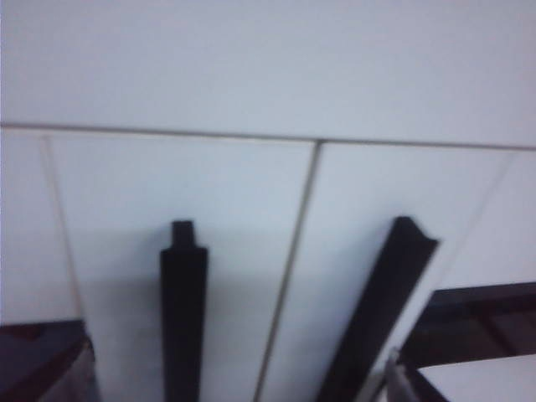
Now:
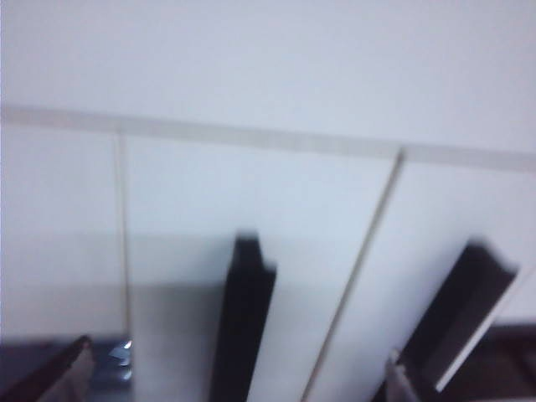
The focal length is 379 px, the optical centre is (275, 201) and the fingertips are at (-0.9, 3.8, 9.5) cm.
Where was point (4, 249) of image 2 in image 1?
out of view
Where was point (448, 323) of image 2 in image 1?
[386, 291]
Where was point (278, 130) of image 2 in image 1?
[198, 130]
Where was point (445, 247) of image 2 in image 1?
[376, 222]
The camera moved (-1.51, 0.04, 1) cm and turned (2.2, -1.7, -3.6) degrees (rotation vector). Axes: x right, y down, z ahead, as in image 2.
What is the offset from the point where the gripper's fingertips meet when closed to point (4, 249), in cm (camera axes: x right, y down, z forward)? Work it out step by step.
Match in image 1: out of view, so can't triangulate
Estimated depth: about 9.8 cm
Right of the camera = (x - centre x) * depth / focal length = (4 - 275) * 9.8 / 379 = -7.0 cm
Down from the camera = (y - centre y) * depth / focal length = (249 - 201) * 9.8 / 379 = 1.2 cm
From the fingertips = (right, down, depth) - fingertips = (-7.0, 1.2, 9.8) - (-0.9, 3.8, 9.5) = (-6.1, -2.6, 0.3) cm
Is that point where the fingertips would close? no
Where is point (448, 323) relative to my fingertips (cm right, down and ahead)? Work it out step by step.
Match in image 1: (386, 291)
Lens distortion: small
With the camera's turn undone = (386, 291) rotated by (-2.2, 1.7, 3.6) degrees = (393, 315)
Parallax in x = 393 - 448 = -55 px
Pixels from centre = 393 - 275 = 118 px
Depth = (focal length * move right - pixels from centre * move ahead) / parallax = (379 * (-1.51) - 118 * 1) / (-55) = (-572.29 - 118) / (-55) = -690.29 / (-55) = 12.6 cm
Right of the camera = (x - centre x) * depth / focal length = (448 - 275) * 12.6 / 379 = 5.8 cm
Down from the camera = (y - centre y) * depth / focal length = (323 - 201) * 12.6 / 379 = 4.1 cm
From the fingertips = (right, down, depth) - fingertips = (5.8, 4.1, 12.6) - (-0.9, 3.8, 9.5) = (6.7, 0.3, 3.1) cm
Is that point where the fingertips would close? no
